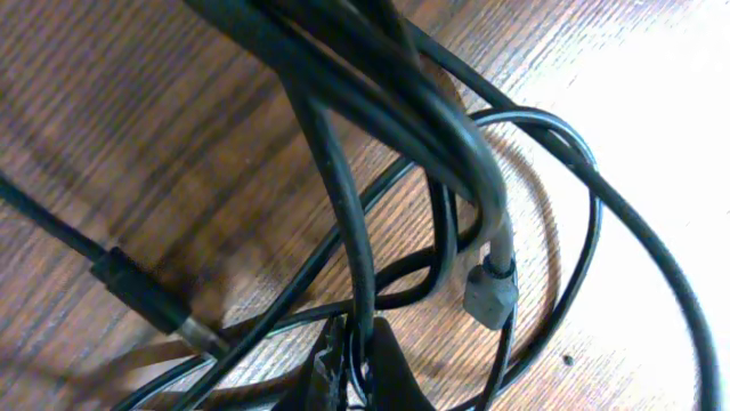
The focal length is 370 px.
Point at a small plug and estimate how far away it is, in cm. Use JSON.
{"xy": [130, 283], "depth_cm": 8.6}
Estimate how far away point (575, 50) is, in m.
0.106
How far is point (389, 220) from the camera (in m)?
0.103
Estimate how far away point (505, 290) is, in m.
0.103
